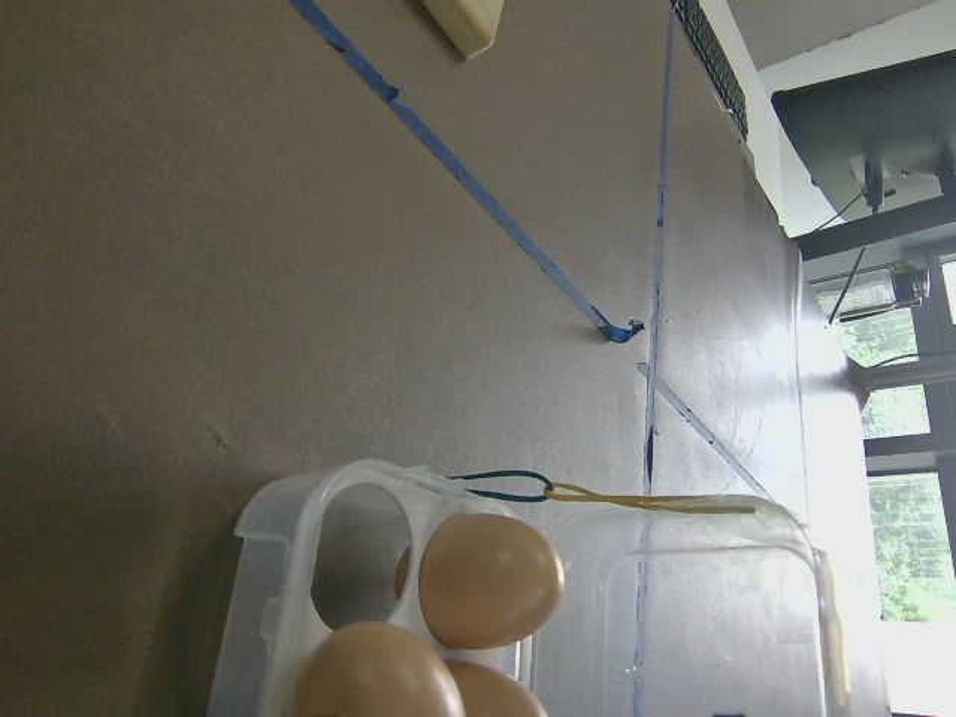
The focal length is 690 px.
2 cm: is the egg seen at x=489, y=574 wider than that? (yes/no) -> Yes.
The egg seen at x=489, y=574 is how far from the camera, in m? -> 0.218 m.
